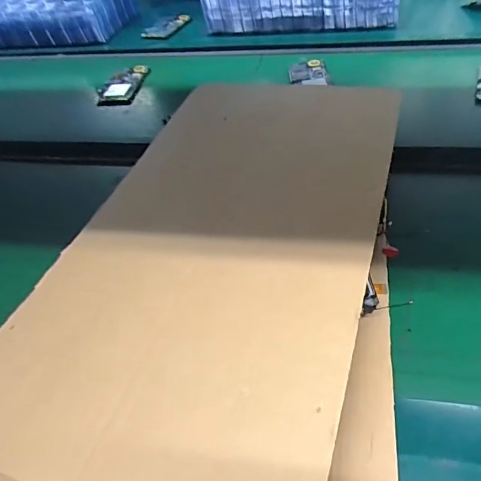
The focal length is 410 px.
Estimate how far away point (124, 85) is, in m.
0.721
